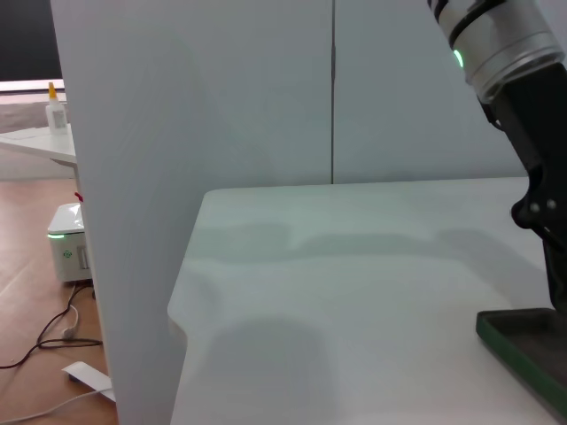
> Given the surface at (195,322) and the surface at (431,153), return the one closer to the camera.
surface at (195,322)
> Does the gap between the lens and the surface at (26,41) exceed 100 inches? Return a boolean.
true
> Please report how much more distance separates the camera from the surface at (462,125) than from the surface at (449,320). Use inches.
15.3
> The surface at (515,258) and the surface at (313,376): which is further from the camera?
surface at (515,258)
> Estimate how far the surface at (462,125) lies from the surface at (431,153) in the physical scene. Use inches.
2.6
